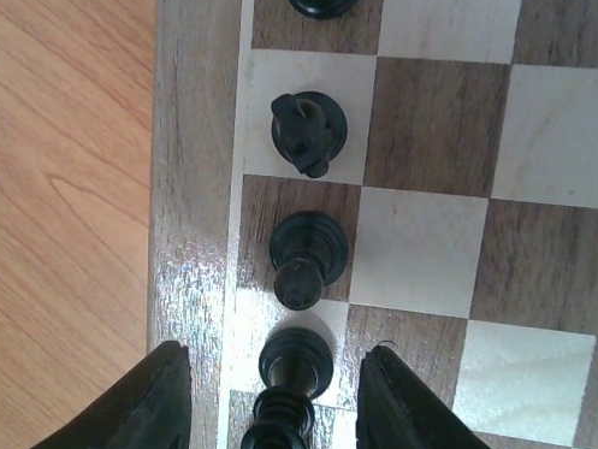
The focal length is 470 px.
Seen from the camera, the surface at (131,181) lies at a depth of 0.148 meters.
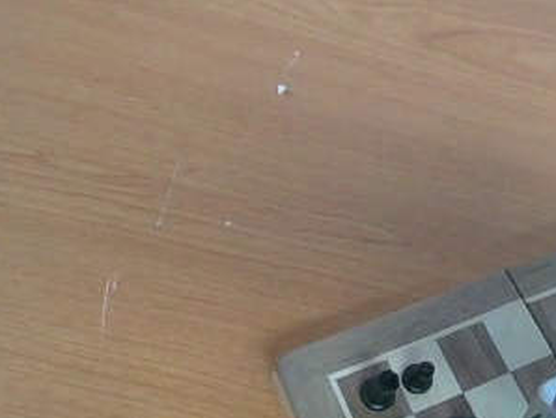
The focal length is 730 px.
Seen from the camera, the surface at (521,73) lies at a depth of 0.516 meters.
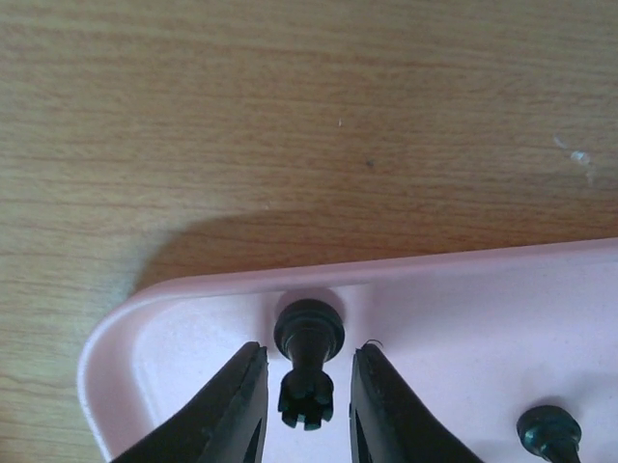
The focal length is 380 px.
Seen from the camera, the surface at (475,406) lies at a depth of 0.106 meters.
